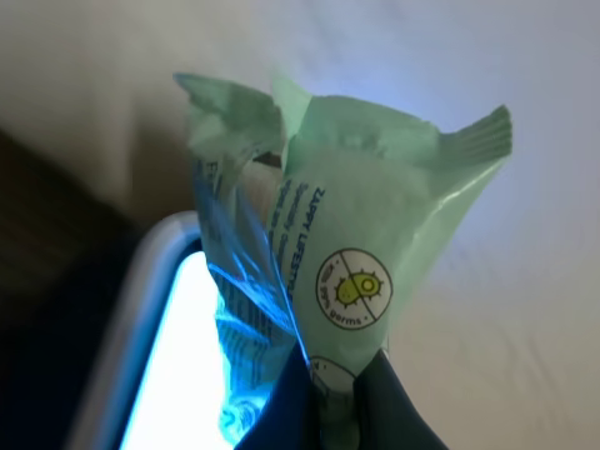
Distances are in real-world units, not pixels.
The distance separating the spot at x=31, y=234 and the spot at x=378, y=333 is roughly seventeen centimetres.
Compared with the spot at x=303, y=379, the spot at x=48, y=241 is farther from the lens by eleven centimetres.
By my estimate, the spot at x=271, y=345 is ten centimetres from the camera.
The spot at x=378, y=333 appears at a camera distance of seven centimetres.
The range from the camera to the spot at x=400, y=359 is thirty-one centimetres.
